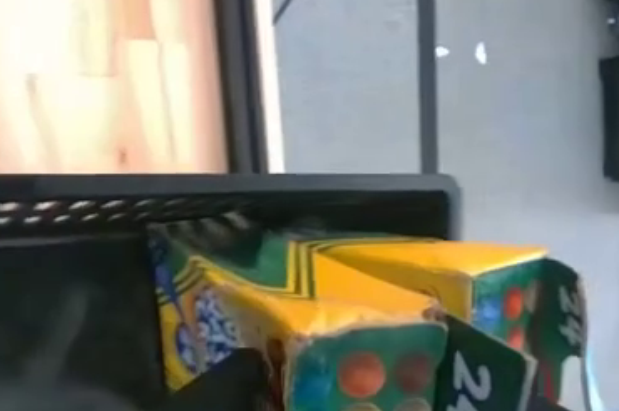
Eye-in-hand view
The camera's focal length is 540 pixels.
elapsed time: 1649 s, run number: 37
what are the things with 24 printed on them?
boxes of crayons

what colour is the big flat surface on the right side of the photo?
it's a light grey.

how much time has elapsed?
1649 s

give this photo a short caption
two crayon boxes up close

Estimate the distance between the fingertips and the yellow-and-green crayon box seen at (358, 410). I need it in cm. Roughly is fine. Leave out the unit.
3

